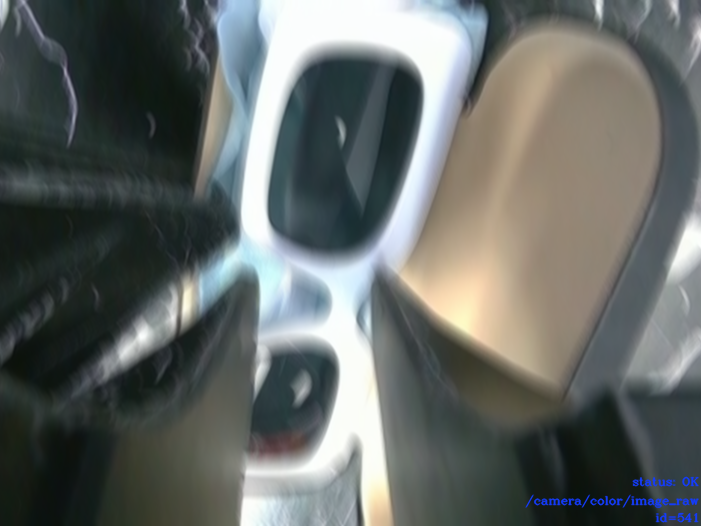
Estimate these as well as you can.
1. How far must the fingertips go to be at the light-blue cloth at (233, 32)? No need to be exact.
0.06 m
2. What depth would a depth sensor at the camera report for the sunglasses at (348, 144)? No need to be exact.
0.14 m
